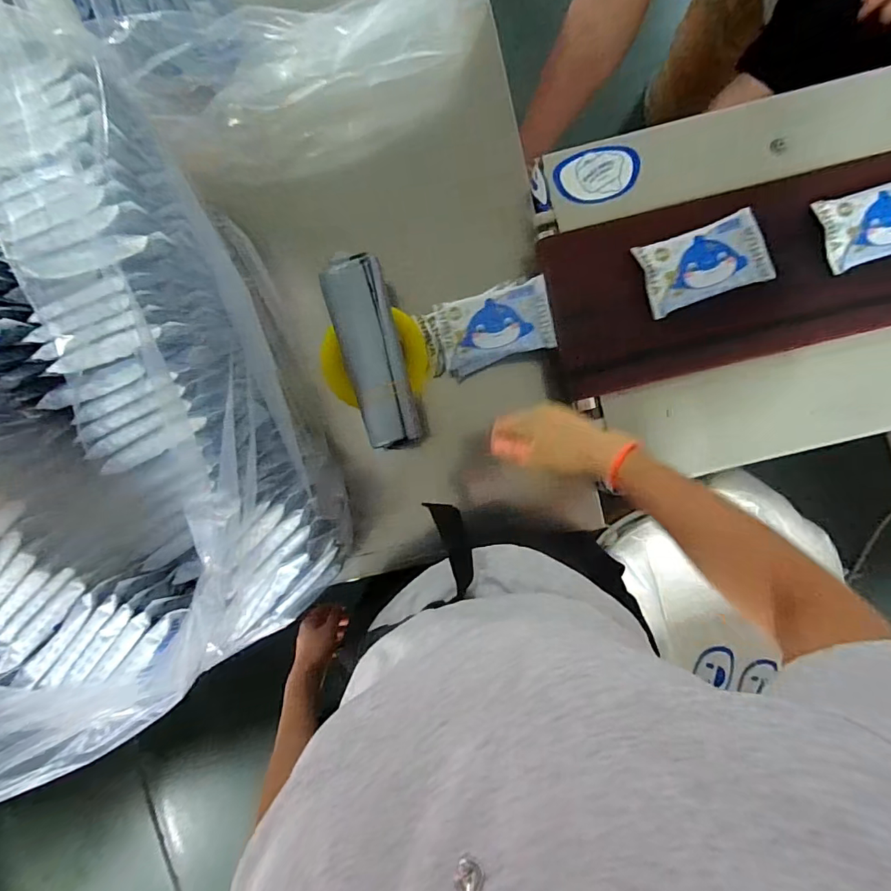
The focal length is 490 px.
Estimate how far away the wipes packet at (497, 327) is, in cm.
61.3
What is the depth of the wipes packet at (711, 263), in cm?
56.6
